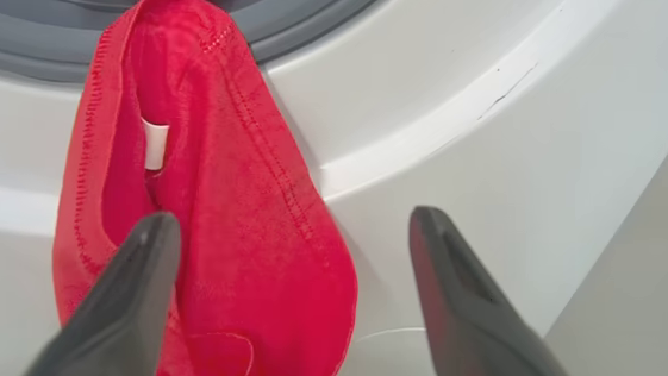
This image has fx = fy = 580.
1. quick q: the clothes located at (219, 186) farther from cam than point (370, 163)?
No
